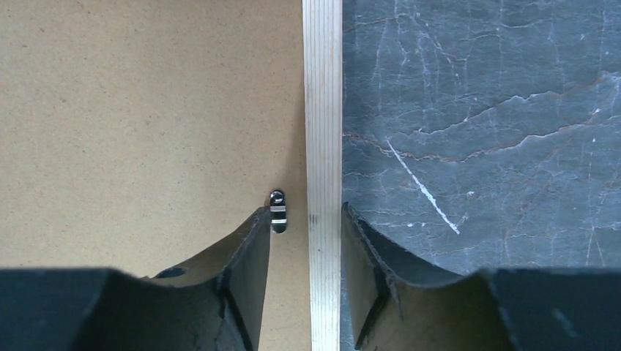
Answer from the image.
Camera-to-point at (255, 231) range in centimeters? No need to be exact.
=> 11 centimeters
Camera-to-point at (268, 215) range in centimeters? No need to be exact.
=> 13 centimeters
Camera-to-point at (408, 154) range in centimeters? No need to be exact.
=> 16 centimeters
